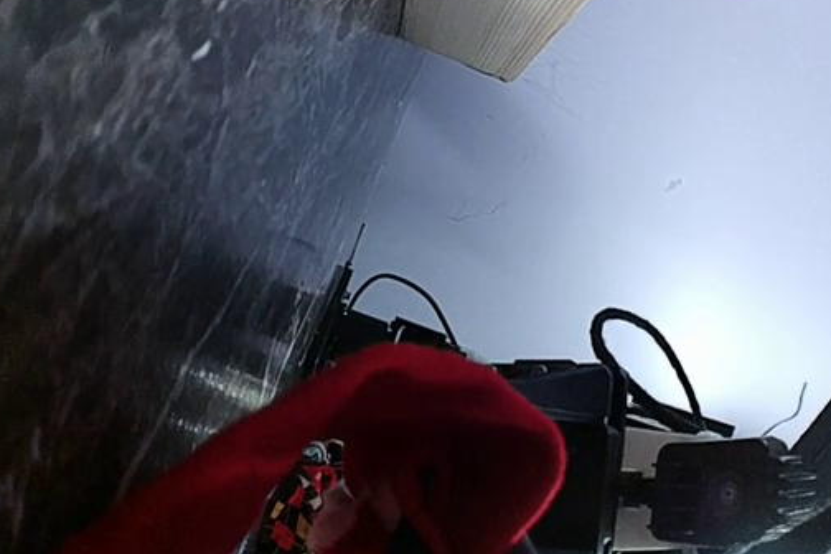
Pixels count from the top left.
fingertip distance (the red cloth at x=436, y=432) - 2.3 centimeters
